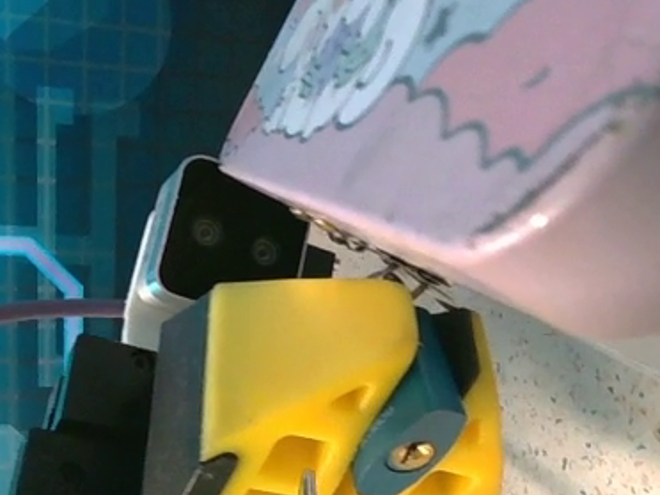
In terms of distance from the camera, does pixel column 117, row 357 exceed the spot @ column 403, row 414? Yep.
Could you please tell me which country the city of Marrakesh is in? Morocco
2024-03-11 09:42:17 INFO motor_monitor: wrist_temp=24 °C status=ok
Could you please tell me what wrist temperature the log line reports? The log line reports a wrist temperature of 24 °C.
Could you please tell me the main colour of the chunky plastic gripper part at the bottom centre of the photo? Bright yellow
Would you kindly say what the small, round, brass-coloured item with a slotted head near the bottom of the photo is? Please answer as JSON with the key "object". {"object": "screw"}
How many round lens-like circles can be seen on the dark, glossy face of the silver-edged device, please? Two
